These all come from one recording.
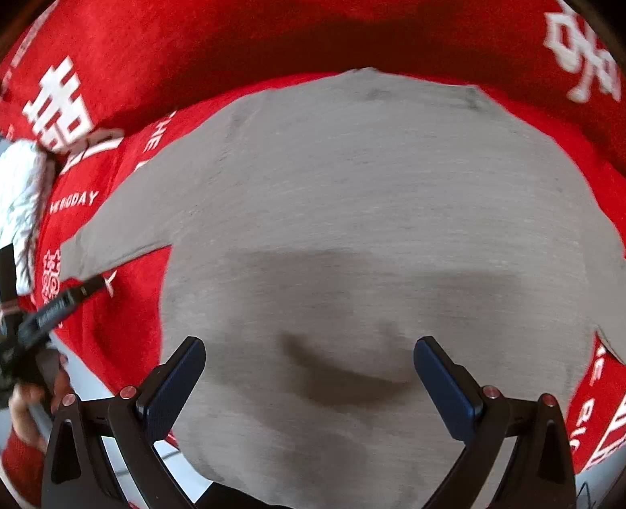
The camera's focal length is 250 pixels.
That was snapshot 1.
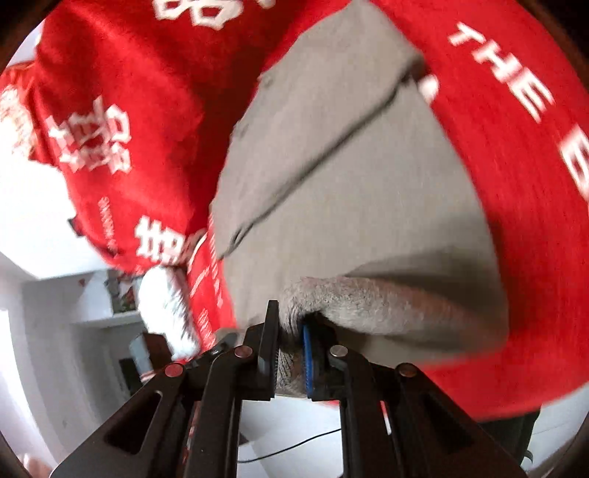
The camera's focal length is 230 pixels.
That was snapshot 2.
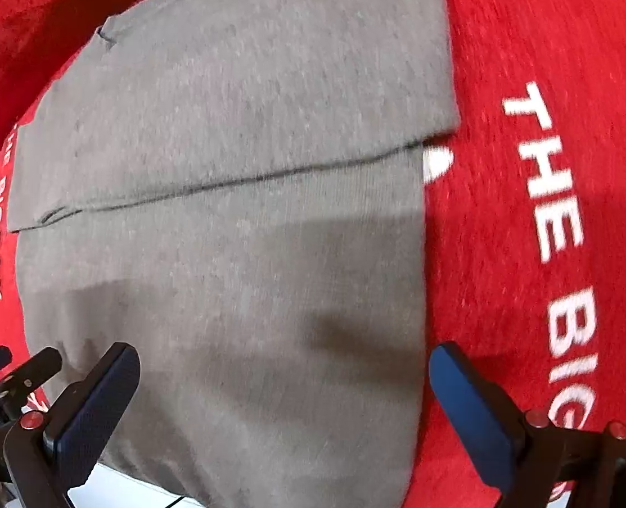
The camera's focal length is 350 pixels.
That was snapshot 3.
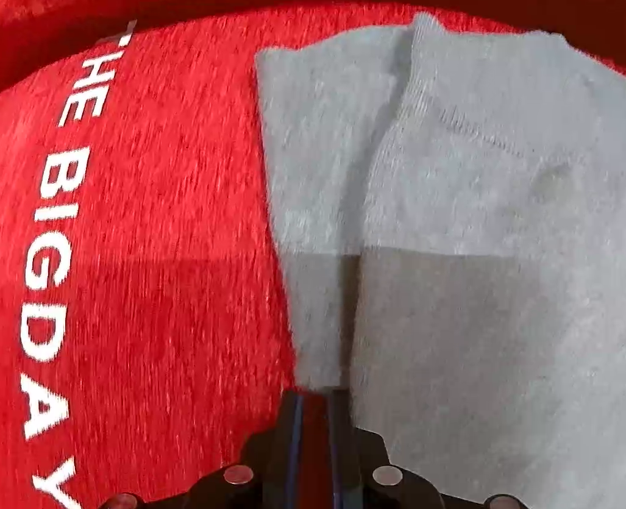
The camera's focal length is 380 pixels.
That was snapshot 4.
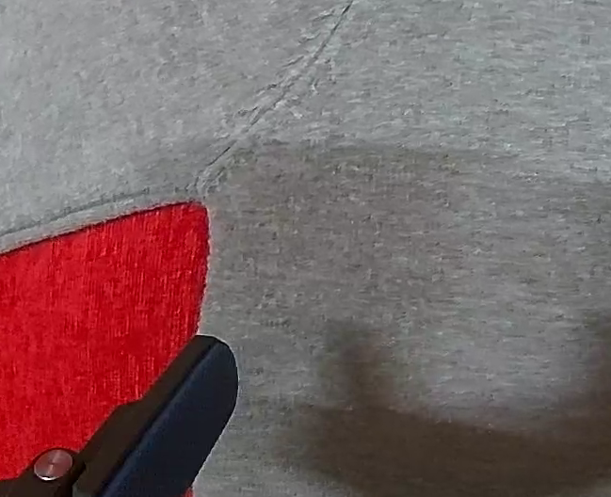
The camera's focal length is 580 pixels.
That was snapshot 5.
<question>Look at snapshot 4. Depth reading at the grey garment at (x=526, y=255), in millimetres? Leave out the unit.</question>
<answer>152</answer>
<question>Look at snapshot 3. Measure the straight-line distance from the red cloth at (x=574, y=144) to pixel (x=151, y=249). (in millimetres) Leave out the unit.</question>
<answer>289</answer>
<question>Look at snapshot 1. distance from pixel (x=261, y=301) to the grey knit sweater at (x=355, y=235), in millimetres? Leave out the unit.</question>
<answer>87</answer>
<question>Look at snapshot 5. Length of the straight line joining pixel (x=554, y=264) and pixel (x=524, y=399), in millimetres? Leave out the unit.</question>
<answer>45</answer>
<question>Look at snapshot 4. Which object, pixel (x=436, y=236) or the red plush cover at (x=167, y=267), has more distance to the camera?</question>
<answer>red plush cover at (x=167, y=267)</answer>
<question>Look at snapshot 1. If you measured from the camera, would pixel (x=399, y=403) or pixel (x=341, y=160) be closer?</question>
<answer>pixel (x=399, y=403)</answer>
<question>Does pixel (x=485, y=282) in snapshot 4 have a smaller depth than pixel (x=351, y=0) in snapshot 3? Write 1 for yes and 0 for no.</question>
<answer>1</answer>
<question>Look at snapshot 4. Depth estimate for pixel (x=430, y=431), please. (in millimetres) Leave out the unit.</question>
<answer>133</answer>
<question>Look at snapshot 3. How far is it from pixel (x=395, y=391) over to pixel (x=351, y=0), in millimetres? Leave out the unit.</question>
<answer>239</answer>
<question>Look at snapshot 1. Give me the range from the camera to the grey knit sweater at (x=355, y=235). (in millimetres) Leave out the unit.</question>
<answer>177</answer>
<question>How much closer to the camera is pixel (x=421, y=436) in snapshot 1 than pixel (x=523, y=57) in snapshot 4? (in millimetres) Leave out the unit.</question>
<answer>57</answer>
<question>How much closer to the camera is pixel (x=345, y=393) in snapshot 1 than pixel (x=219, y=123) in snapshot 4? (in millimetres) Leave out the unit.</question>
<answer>48</answer>
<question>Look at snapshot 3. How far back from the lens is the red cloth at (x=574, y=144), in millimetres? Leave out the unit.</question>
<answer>156</answer>
